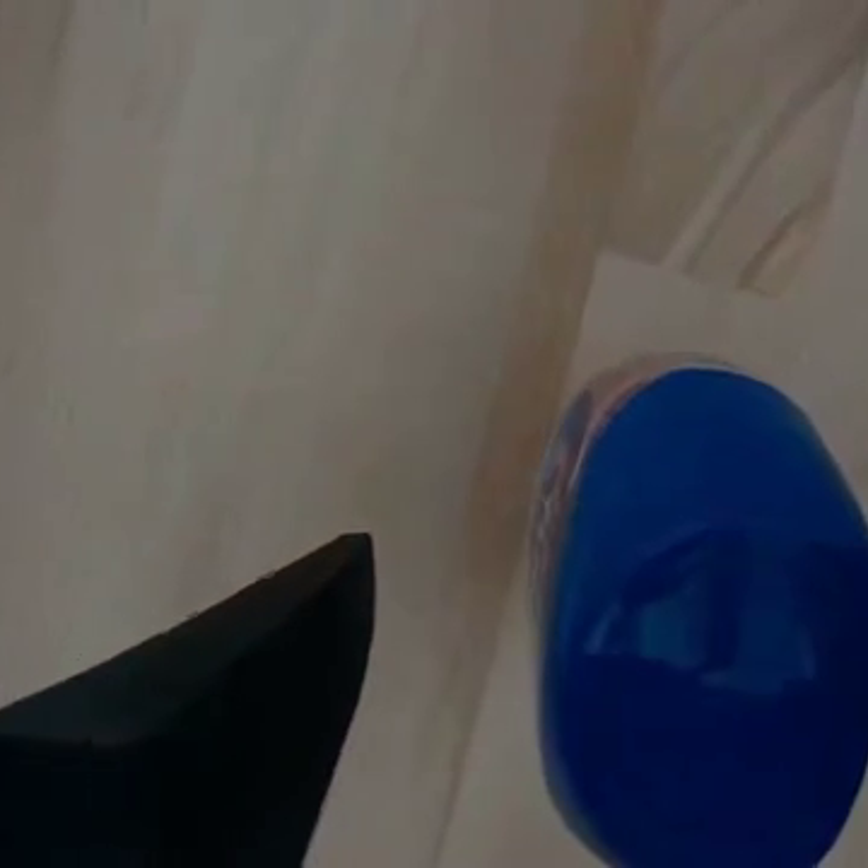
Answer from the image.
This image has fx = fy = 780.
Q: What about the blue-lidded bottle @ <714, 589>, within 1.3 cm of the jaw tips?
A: No
